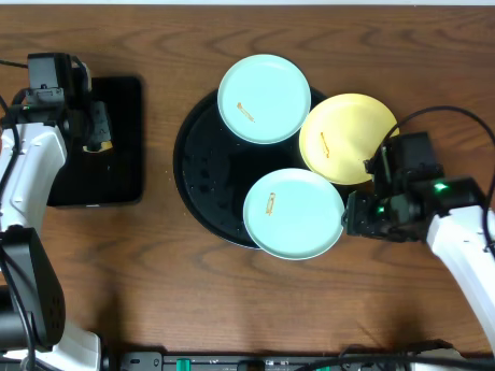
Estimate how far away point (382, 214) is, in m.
0.695
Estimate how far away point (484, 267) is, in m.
0.486
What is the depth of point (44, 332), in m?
0.456
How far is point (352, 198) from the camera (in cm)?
74.7
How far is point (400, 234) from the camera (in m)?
0.738
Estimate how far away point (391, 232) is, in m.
0.710
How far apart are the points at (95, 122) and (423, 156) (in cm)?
48.9
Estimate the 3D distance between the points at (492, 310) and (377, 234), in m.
0.266
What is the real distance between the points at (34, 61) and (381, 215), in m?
0.521
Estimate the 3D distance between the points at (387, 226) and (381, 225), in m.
0.014
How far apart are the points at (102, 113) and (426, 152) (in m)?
0.481
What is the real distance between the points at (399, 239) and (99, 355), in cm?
46.8
